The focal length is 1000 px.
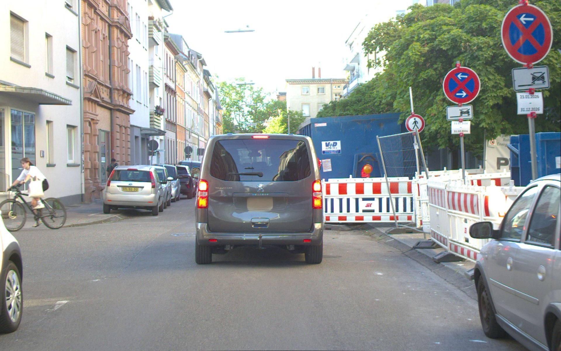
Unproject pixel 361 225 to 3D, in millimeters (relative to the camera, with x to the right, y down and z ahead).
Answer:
(2063, 1329, 24828)

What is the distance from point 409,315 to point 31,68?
2123cm

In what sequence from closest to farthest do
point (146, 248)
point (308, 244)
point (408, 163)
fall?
point (308, 244) < point (146, 248) < point (408, 163)

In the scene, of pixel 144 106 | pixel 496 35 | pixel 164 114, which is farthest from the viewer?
pixel 164 114

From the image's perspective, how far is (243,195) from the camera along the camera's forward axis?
45.4 ft

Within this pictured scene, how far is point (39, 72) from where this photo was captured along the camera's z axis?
98.2ft

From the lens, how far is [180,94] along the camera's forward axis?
7836 cm

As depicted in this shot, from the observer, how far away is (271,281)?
12.7m

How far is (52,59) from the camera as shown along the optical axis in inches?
1251

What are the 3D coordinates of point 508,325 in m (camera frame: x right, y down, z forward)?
(1.82, 1.21, 7.94)

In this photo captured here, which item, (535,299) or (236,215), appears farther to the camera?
(236,215)

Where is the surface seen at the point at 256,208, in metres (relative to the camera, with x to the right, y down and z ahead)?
(-0.30, 0.50, 13.83)

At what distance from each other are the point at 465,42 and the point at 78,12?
62.3 ft

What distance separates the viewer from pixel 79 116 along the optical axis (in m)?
36.2

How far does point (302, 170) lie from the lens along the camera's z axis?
14.0 metres

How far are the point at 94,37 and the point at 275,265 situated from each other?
1028 inches

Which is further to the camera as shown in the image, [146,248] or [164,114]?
[164,114]

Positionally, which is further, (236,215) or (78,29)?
(78,29)

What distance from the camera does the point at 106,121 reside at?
40.5 metres

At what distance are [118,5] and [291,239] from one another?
3313cm

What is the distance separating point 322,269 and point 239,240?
1357 millimetres

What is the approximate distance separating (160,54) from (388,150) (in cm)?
4424

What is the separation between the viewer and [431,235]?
59.8ft
